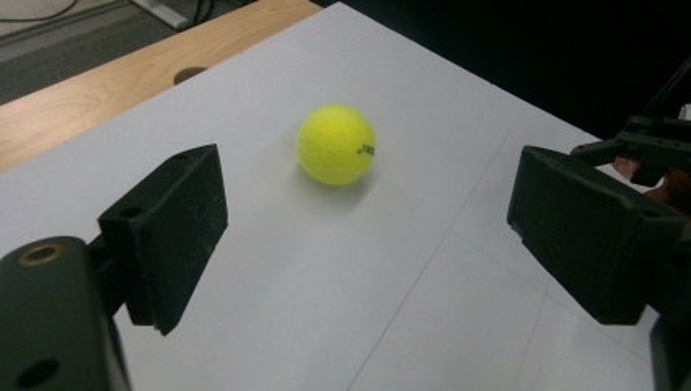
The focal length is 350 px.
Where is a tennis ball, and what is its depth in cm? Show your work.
Pixel: (336, 134)
Endpoints: (335, 106), (335, 184)
Size in pixels = 184 − 106 = 78 px
True size ≈ 6.2 cm
Depth = focal length × true size / size in pixels = 350 × 6.2 / 78 = 27.8 cm
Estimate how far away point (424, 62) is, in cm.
47.1
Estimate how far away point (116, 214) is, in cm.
6.5
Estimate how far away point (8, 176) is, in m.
0.266
